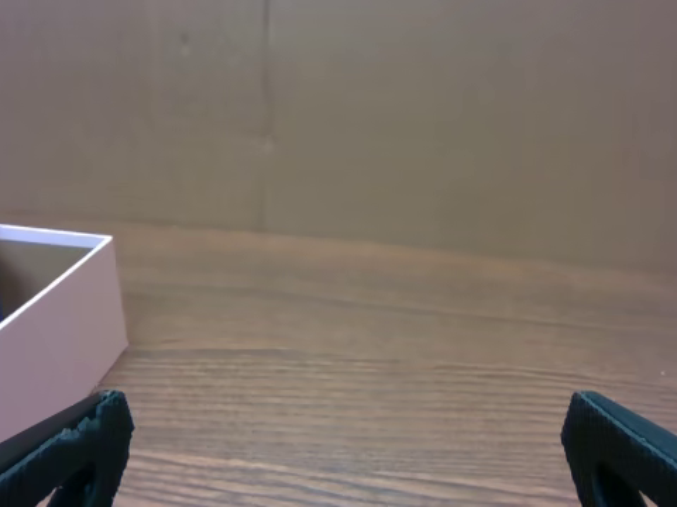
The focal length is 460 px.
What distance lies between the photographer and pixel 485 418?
35.2 centimetres

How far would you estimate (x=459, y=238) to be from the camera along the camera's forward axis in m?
0.631

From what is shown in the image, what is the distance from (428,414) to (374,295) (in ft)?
0.583

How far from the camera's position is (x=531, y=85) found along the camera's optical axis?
53.9 cm

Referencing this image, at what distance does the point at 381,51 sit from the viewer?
1.735 ft

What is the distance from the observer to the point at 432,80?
1.776ft

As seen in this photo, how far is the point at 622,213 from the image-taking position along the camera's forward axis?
1.986 ft

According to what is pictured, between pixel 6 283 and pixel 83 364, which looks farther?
pixel 6 283

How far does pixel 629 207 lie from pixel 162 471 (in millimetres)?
621

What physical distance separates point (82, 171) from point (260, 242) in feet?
0.843

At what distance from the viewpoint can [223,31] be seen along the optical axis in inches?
20.66

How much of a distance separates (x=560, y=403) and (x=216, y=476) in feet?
0.897

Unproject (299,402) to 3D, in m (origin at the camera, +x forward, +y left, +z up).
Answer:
(0.352, 0.030, -0.114)

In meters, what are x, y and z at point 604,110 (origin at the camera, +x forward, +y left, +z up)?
(0.549, -0.322, 0.174)

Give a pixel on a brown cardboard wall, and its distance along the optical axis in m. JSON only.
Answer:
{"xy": [459, 127], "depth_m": 0.564}

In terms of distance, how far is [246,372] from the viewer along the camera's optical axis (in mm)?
377

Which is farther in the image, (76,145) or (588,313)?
(76,145)

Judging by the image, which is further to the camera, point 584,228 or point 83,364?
point 584,228
